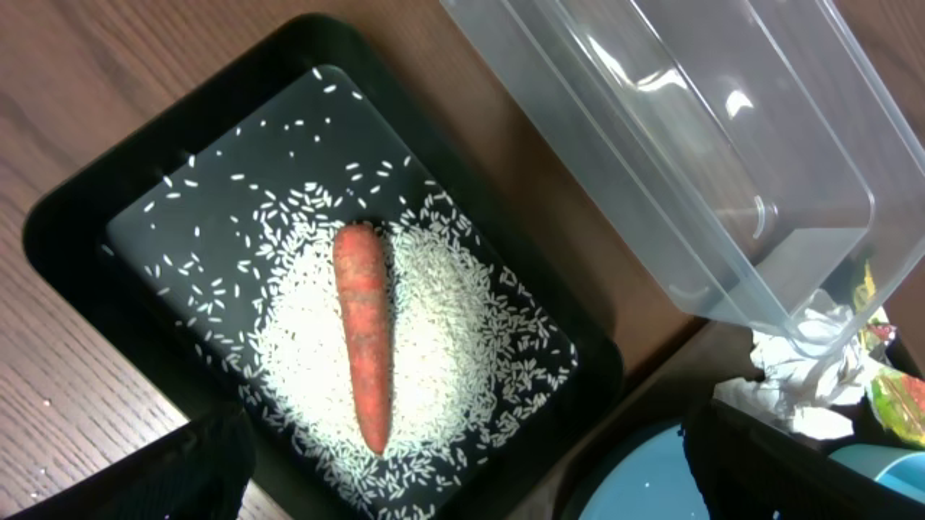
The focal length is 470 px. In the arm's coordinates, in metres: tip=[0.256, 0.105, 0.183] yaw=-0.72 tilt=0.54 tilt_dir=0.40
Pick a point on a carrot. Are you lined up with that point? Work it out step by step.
Carrot: pixel (357, 247)
Where the gripper would land: (386, 328)
Error right in the picture ≈ -0.016 m
Error up in the picture ≈ 0.044 m
Picture right, in the arm's axes = (cos(yaw), sin(yaw)) = (cos(-0.72), sin(-0.72)) = (0.752, -0.659)
Picture up, in the arm's axes = (-sin(yaw), cos(yaw)) = (0.659, 0.752)
Move = error right * picture right + error up * picture up = -0.016 * (0.752, -0.659) + 0.044 * (0.659, 0.752) = (0.017, 0.044) m
New position = tip + move = (0.256, 0.105) + (0.017, 0.044) = (0.273, 0.149) m
Length of the move = sqrt(0.017^2 + 0.044^2) = 0.047 m
Lined up (within 0.02 m)? 0.047 >= 0.02, so no
